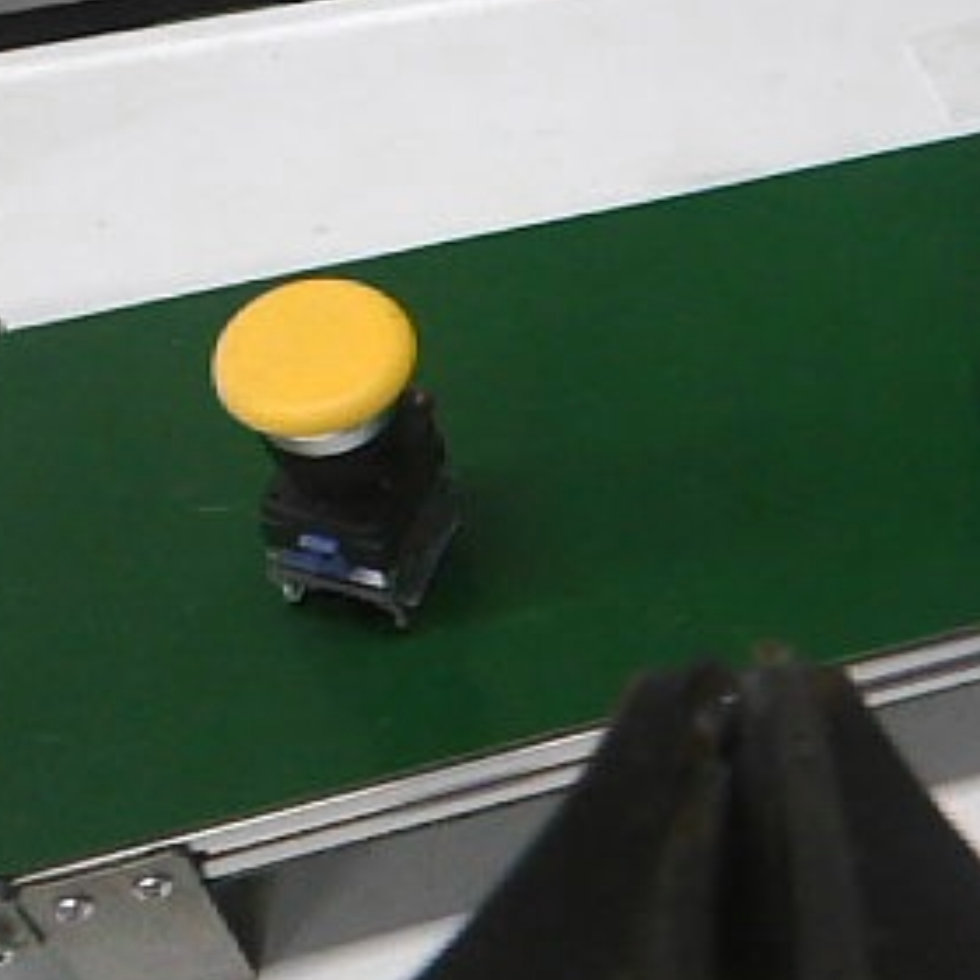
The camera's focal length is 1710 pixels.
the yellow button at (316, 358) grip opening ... 4 centimeters
